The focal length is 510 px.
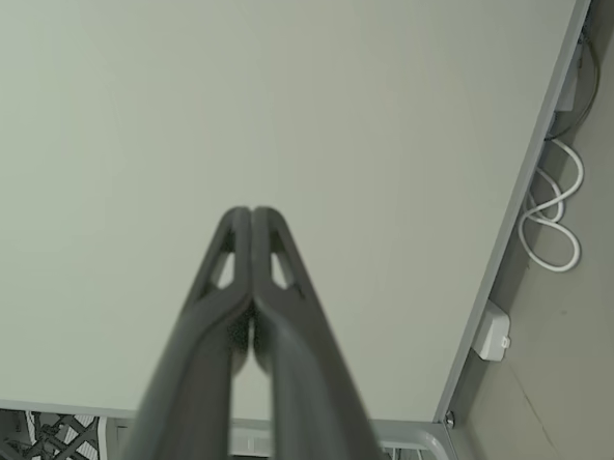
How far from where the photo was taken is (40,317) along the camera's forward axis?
875 mm

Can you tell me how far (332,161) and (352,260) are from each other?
188 mm

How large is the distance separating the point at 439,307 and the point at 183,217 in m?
0.483

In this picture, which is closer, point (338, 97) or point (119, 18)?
point (119, 18)

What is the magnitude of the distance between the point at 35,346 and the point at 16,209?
0.290 meters

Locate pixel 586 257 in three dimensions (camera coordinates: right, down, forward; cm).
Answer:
(41.0, 3.9, 79.3)

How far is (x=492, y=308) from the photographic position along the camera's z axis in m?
1.012

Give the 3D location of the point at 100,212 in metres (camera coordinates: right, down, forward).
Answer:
(-0.331, -0.027, 0.784)

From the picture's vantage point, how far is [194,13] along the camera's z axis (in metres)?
0.649

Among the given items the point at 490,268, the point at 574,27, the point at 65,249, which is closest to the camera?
the point at 574,27

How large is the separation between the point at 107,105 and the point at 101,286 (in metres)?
0.326

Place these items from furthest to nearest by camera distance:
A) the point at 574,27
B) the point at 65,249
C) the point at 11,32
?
1. the point at 65,249
2. the point at 574,27
3. the point at 11,32

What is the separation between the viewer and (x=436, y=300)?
0.941 m

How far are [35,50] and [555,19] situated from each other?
2.347ft

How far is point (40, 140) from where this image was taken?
2.337 feet

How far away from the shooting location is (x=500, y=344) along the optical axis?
995mm

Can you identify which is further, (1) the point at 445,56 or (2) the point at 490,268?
(2) the point at 490,268

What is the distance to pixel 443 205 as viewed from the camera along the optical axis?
0.840 m

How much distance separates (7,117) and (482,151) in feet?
2.331

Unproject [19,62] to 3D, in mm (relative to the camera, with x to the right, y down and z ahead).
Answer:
(-399, -232, 653)

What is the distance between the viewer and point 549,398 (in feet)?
2.833

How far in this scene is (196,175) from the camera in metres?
0.768

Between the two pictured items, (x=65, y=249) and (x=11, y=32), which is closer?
(x=11, y=32)
